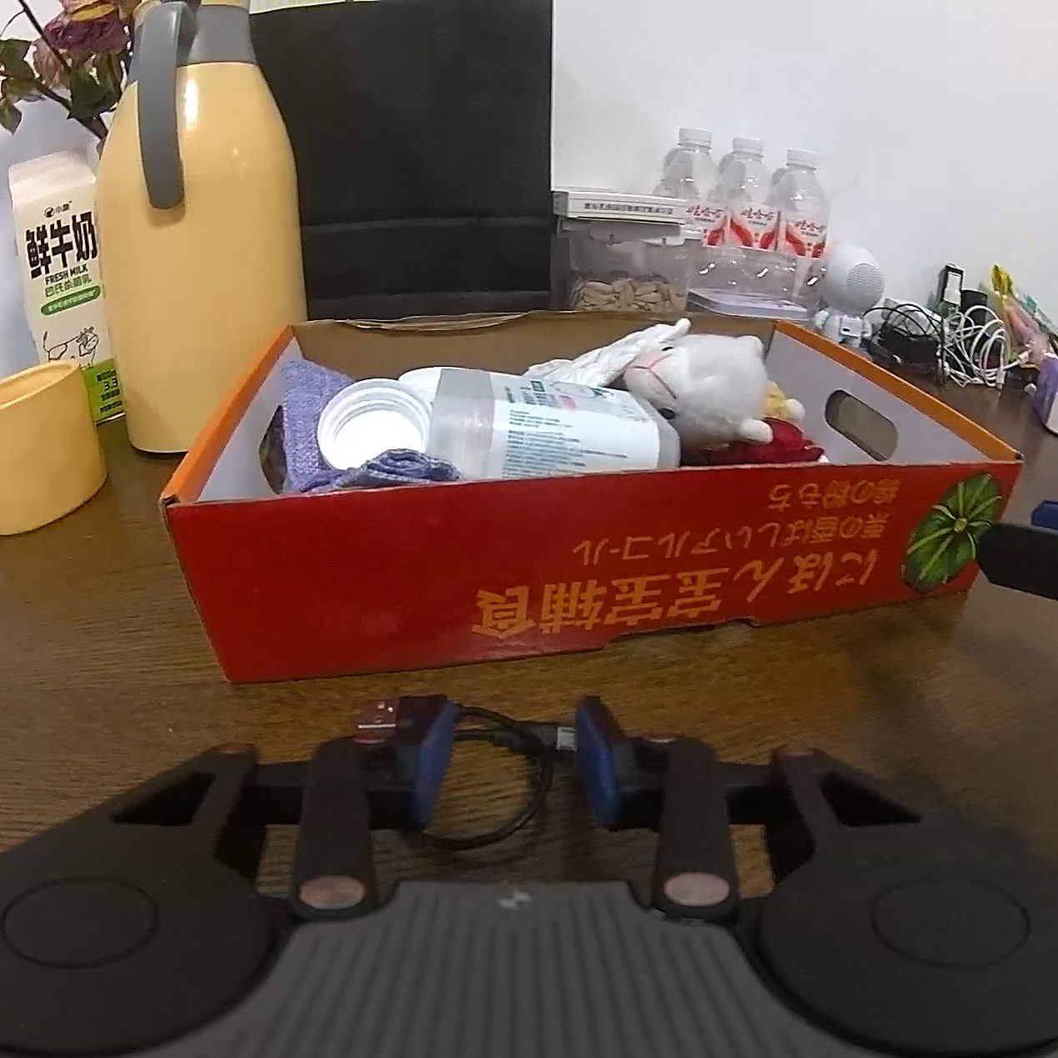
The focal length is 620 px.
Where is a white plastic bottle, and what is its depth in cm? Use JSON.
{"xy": [538, 425], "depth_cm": 19.3}
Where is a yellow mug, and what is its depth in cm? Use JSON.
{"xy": [21, 450], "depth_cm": 25.6}
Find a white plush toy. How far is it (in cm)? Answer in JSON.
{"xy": [703, 384], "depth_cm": 23.3}
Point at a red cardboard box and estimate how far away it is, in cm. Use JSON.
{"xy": [604, 574], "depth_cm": 18.9}
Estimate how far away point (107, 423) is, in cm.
41.4
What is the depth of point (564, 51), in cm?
44.8
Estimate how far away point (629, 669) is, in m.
0.203
